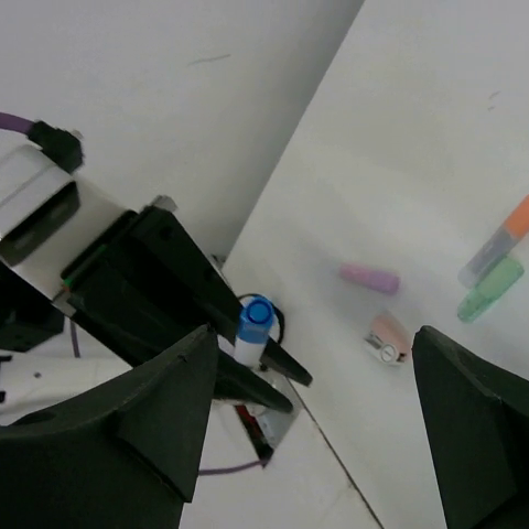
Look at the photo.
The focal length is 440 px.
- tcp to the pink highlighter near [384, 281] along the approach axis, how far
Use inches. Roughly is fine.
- roughly 11 inches
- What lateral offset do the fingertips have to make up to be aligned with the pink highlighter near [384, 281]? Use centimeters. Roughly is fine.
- right 8 centimeters
